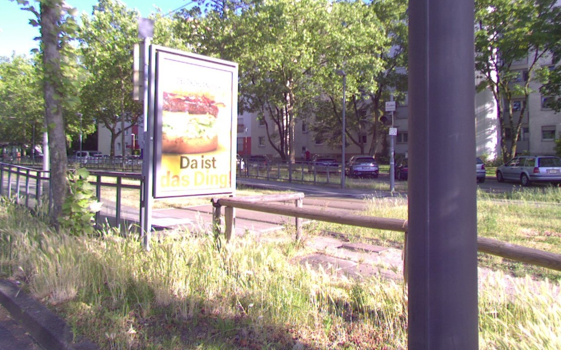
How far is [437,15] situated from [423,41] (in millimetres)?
125

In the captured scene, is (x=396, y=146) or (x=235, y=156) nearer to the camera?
(x=235, y=156)

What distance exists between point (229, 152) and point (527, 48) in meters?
32.2

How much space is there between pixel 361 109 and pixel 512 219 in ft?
127

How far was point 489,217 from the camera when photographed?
8683 millimetres

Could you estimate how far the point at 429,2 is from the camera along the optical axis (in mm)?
1908

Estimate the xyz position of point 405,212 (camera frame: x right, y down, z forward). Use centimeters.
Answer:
(266, 77, 882)

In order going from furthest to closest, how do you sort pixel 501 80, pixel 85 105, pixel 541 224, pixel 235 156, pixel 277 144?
pixel 277 144 → pixel 85 105 → pixel 501 80 → pixel 541 224 → pixel 235 156

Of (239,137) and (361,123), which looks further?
(361,123)

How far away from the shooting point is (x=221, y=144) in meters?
6.08

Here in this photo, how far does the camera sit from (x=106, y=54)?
30.3 m

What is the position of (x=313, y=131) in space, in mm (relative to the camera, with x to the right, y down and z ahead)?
(3652, -4756, 46080)

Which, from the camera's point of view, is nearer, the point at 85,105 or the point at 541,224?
the point at 541,224

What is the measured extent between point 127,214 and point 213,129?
15.0ft

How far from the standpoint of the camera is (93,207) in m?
5.50

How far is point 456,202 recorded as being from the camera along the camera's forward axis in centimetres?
1111

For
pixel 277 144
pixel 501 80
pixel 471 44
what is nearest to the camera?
pixel 471 44

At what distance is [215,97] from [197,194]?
1.37m

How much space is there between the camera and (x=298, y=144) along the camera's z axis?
171ft

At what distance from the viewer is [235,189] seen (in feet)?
20.5

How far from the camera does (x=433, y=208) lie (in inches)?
401

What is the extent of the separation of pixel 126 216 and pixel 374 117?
36669 mm

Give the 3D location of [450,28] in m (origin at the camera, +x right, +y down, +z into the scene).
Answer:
(0.80, -0.67, 1.88)
